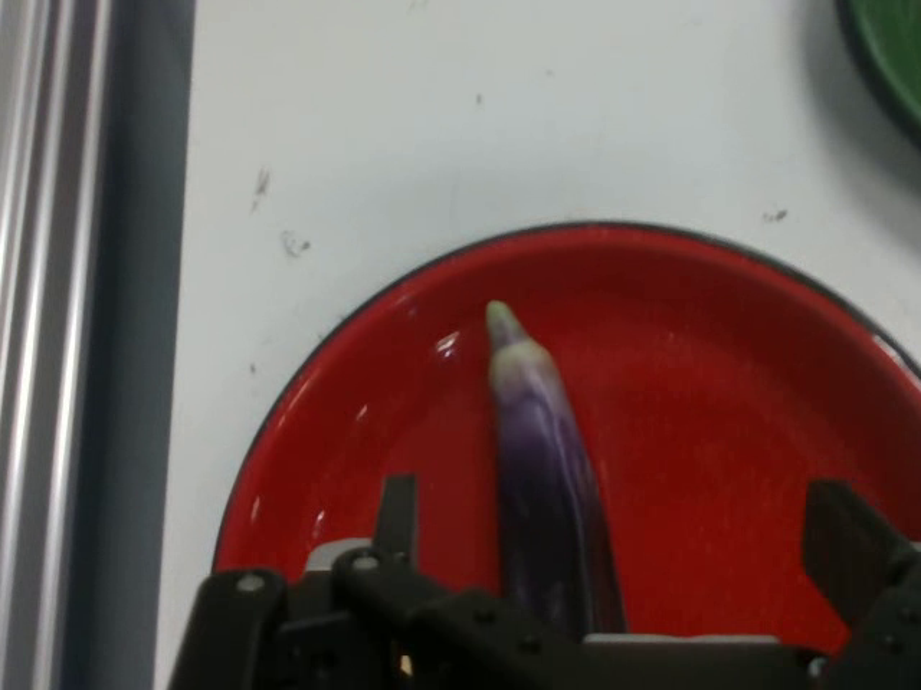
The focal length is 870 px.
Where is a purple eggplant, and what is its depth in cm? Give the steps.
Location: (546, 460)
Opposite edges: (496, 478), (588, 461)
Size in the image = sqrt((588 - 496)^2 + (478 - 461)^2) = 94 px
Real size ≈ 2.9 cm
Depth = focal length * real size / size in the image = 870 * 2.9 / 94 = 26.8 cm
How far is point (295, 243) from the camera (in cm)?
36.1
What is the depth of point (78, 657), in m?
0.439
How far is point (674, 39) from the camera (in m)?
0.325
